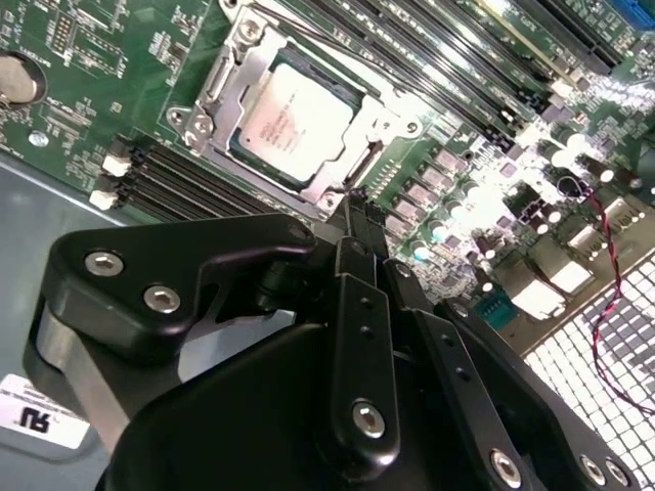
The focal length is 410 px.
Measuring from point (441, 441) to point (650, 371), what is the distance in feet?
0.466

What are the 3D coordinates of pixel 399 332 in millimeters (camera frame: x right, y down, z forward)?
(19, 23, 105)

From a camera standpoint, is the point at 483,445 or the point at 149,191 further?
the point at 149,191

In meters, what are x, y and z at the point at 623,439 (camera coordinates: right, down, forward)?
(0.117, 0.077, 0.158)

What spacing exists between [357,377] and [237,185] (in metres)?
0.153

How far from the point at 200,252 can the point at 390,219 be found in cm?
13.5

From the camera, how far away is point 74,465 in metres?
0.122

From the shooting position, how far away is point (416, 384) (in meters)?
0.087

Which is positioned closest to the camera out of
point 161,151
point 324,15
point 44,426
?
point 44,426

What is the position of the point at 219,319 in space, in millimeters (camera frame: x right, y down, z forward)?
(-27, 19, 101)

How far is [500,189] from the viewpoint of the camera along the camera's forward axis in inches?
8.07

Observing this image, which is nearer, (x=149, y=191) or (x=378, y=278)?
(x=378, y=278)

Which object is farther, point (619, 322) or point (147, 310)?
point (619, 322)

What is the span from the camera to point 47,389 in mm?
78

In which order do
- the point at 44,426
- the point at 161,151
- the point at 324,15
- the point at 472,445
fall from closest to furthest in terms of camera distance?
the point at 472,445
the point at 44,426
the point at 324,15
the point at 161,151

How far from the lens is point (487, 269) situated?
0.753 feet

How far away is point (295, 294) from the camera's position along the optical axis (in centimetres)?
11.2

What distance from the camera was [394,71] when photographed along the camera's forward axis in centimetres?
17.6

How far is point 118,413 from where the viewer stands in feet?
0.203

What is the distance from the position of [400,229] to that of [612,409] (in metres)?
0.121

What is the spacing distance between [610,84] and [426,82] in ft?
0.272

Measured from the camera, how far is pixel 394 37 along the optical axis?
0.552 feet
